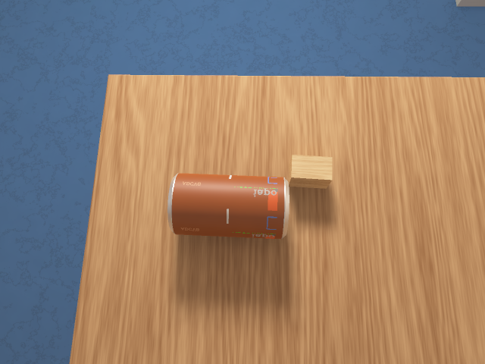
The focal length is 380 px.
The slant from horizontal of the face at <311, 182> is 89°.
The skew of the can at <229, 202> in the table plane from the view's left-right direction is 3°.
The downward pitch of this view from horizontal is 73°.
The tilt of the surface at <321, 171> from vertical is 90°.
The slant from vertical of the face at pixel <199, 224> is 40°.
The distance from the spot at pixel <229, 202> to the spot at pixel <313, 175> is 103 millimetres.
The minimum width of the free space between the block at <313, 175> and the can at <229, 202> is 7 millimetres.
